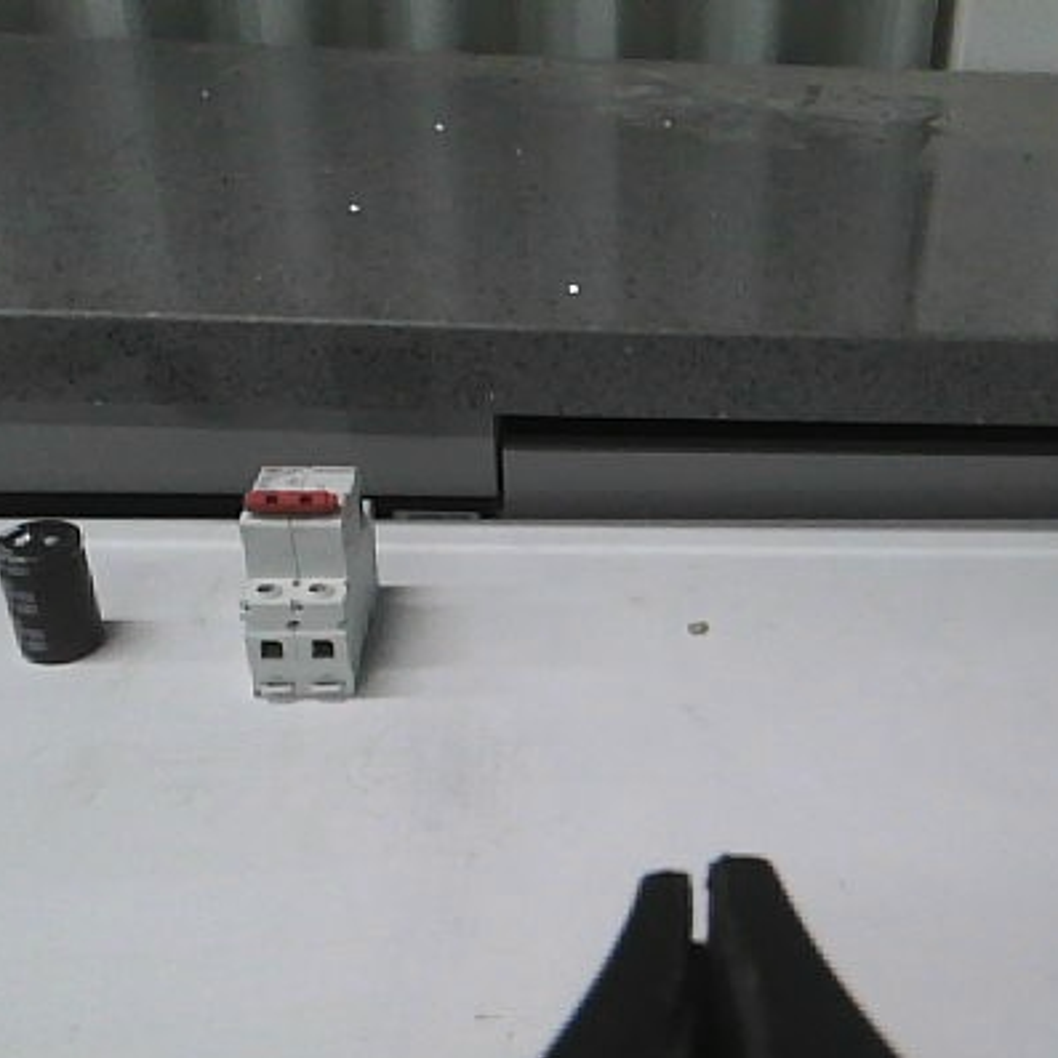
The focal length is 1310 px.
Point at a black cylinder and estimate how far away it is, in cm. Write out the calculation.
Location: (43, 560)
Opposite edges: (30, 524), (69, 660)
Apparent span = sqrt((69 - 30)^2 + (660 - 524)^2) = 141 px
Physical span: about 5.1 cm
Depth = focal length * physical span / apparent span = 1310 * 5.1 / 141 = 47.4 cm
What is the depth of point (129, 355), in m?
0.53
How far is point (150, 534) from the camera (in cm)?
57.7
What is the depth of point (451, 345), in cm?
54.0
